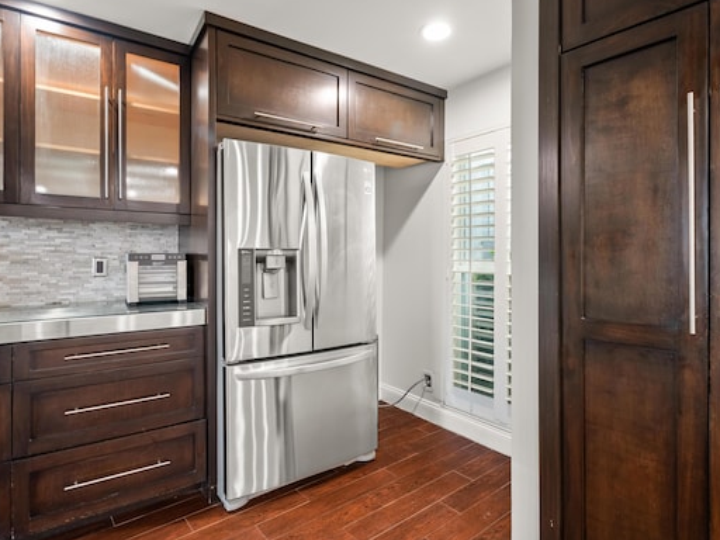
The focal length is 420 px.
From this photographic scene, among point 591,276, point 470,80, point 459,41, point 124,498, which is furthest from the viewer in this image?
point 470,80

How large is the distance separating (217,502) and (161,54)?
240cm

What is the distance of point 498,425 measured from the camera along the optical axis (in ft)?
9.01

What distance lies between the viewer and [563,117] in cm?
139

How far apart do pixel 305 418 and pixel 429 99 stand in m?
2.28

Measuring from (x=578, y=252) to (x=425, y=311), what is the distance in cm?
190

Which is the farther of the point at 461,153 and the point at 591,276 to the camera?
the point at 461,153

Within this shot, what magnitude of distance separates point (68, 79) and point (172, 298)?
4.02 ft

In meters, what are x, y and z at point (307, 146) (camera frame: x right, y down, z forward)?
(-0.34, -0.79, 2.67)

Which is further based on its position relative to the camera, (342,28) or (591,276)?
(342,28)

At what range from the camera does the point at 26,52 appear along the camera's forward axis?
1.92 m

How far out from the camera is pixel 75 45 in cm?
205

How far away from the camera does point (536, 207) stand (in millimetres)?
1523

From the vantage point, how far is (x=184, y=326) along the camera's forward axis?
2.08 metres

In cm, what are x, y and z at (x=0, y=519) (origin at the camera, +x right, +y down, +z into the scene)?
(-146, 101, 169)

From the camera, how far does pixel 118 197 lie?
7.15 feet

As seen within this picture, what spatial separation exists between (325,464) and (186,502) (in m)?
0.73

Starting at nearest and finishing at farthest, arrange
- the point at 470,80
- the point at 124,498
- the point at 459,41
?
the point at 124,498 < the point at 459,41 < the point at 470,80

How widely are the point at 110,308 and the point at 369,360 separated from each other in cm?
146

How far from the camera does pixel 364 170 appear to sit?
8.18ft

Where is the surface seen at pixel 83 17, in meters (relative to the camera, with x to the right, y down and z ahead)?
(-1.38, -1.26, 2.03)

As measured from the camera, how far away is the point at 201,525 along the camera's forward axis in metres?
1.97

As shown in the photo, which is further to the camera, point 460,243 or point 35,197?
point 460,243
